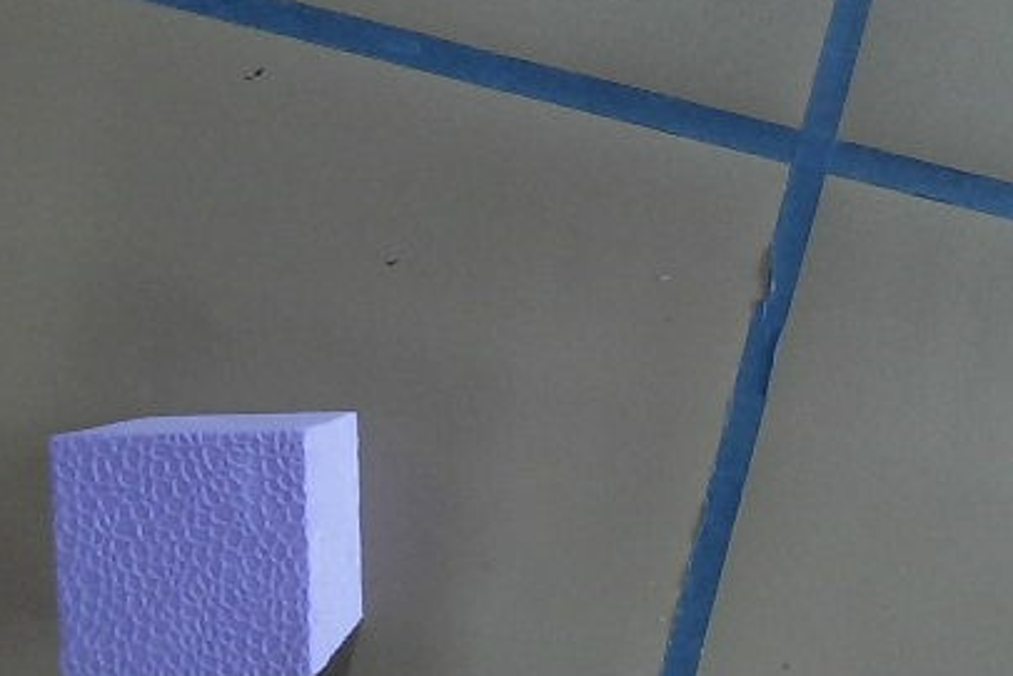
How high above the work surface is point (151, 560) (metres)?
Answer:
0.061
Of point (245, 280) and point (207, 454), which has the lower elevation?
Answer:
point (245, 280)
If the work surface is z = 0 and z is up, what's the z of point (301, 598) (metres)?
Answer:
0.061
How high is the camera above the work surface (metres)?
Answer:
0.332
